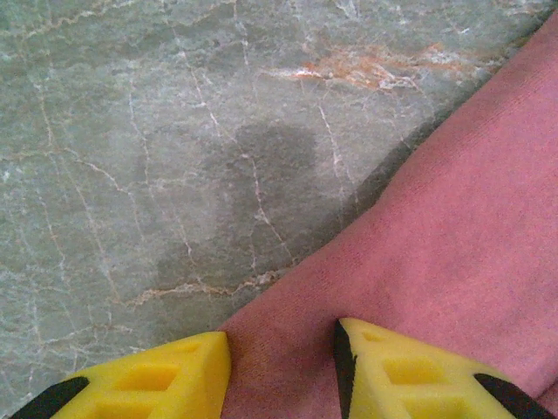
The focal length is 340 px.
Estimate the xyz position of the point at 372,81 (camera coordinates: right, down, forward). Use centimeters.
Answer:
(2.5, -3.3, 8.8)

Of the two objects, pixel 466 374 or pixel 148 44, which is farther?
pixel 148 44

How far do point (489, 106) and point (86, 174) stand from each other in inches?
4.10

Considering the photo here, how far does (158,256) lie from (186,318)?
0.061ft

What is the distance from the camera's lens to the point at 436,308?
0.093m

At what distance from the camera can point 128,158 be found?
0.088 m

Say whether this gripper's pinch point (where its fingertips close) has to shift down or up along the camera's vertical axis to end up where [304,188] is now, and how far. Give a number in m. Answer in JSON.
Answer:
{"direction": "up", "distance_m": 0.041}

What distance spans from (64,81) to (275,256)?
0.069 metres

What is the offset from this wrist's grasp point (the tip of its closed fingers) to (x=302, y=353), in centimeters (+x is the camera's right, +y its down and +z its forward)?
(0.6, 0.5, 0.1)

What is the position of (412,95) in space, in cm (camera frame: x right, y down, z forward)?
(3.6, -3.0, 8.9)

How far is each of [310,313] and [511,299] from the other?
0.182 ft

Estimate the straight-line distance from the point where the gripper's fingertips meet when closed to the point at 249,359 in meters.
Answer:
0.010

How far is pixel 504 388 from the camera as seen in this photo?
0.191 ft

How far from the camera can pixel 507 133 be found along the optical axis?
8.6 centimetres

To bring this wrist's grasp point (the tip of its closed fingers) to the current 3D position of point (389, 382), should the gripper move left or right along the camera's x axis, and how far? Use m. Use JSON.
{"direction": "right", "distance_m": 0.019}

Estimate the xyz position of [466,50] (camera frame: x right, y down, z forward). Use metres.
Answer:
(0.050, -0.042, 0.088)

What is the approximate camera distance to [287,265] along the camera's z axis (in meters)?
0.093

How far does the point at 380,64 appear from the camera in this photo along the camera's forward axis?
0.088 metres

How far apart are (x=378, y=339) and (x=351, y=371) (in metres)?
0.011

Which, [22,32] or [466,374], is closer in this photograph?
[466,374]

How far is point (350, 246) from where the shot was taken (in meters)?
0.090

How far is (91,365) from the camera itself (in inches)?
3.69

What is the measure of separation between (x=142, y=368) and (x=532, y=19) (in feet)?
0.415

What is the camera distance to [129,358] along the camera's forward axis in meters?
0.073
